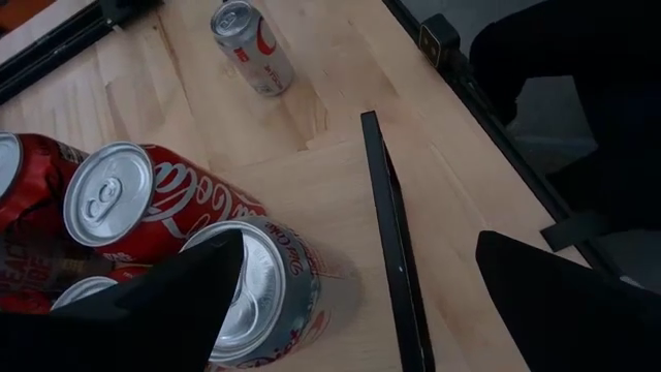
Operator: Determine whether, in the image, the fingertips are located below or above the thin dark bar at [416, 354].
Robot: In the image, the fingertips are above the thin dark bar at [416, 354].
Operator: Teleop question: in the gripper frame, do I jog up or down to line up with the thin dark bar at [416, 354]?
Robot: The gripper should go down.
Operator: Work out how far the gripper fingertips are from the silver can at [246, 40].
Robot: The gap is 358 mm.
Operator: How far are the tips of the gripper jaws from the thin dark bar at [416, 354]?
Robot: Estimated at 114 mm.
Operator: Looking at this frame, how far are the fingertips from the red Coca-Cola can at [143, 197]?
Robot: 110 mm in a straight line.
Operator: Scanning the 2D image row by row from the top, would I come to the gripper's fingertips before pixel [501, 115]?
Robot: No.
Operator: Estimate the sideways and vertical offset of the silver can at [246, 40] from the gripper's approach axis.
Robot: Move 113 mm to the left and 86 mm up.
